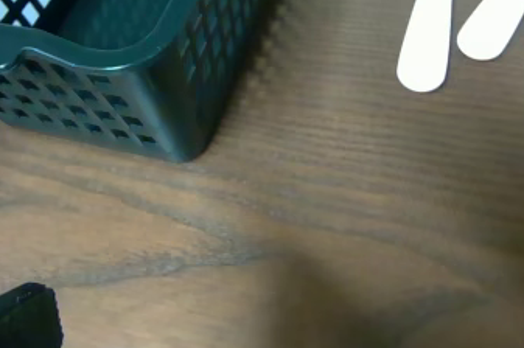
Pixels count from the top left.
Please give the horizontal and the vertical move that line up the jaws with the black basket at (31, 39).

Left by 0.073m, then up by 0.039m

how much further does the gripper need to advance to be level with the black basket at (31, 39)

0.069m

